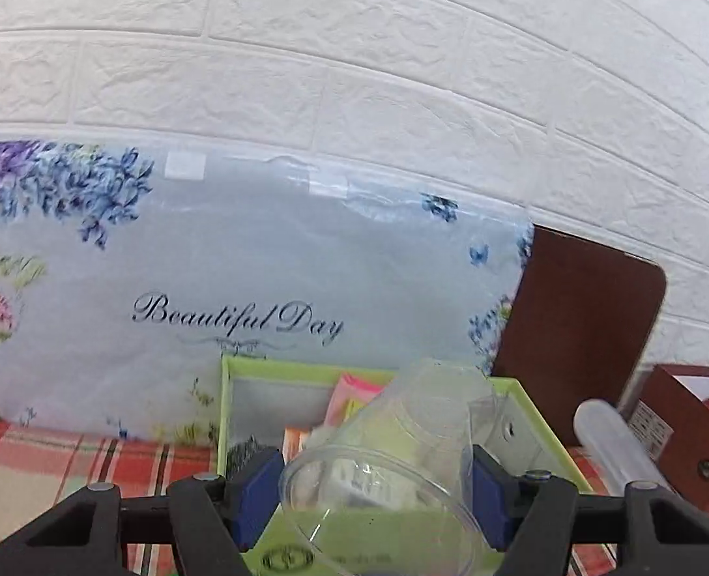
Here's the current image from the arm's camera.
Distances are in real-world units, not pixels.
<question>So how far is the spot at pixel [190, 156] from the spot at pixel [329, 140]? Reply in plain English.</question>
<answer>The spot at pixel [190, 156] and the spot at pixel [329, 140] are 10.6 centimeters apart.</answer>
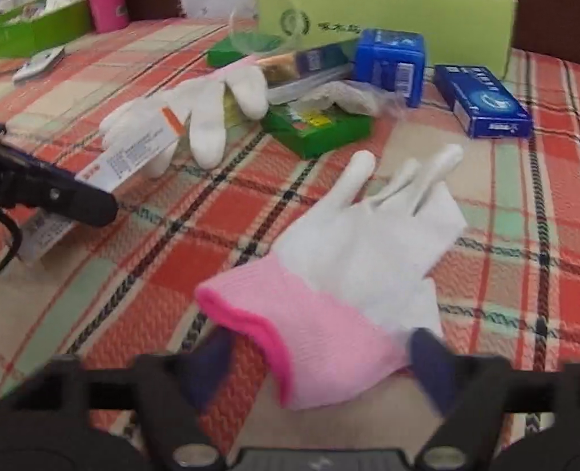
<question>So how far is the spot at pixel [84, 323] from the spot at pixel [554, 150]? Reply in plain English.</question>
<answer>The spot at pixel [84, 323] and the spot at pixel [554, 150] are 34.2 centimeters apart.</answer>
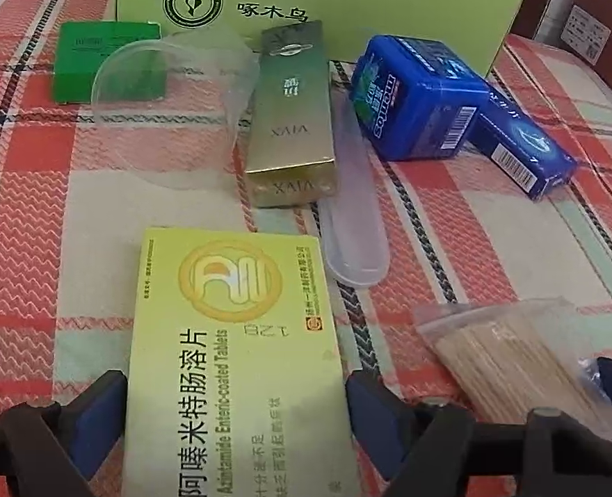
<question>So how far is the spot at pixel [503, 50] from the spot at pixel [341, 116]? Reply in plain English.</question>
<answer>The spot at pixel [503, 50] and the spot at pixel [341, 116] are 26.7 centimeters apart.</answer>
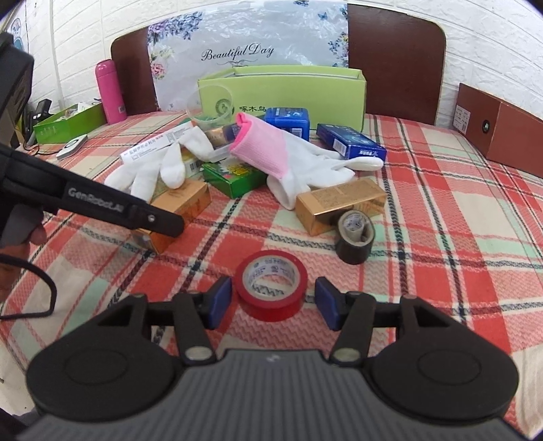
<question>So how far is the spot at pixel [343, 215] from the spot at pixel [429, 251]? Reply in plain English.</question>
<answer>The spot at pixel [343, 215] and the spot at pixel [429, 251] are 8.3 centimeters apart.</answer>
